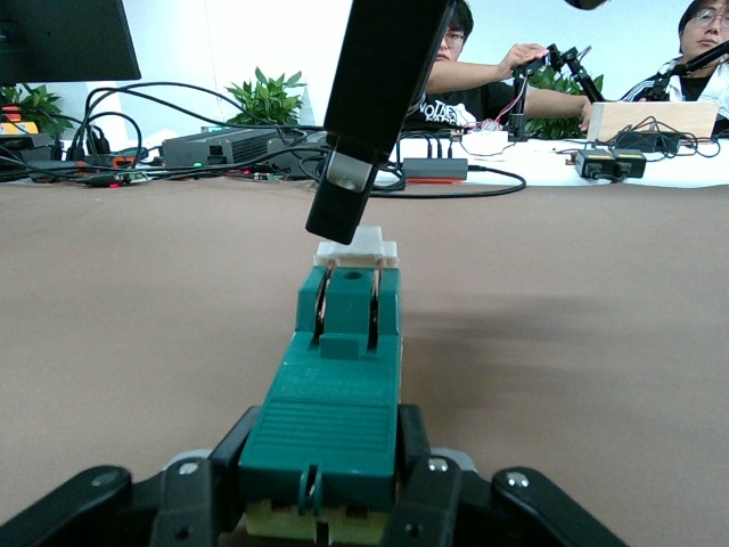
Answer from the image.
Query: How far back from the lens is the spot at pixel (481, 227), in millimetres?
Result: 422
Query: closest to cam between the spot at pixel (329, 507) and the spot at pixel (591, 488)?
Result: spot at pixel (329, 507)
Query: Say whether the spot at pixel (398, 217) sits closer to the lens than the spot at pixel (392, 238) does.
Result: nope
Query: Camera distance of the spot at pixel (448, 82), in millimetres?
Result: 1509
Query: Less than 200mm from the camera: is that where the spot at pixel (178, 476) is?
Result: yep
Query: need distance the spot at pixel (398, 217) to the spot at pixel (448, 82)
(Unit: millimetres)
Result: 1238
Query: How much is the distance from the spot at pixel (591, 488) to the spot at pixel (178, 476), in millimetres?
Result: 131
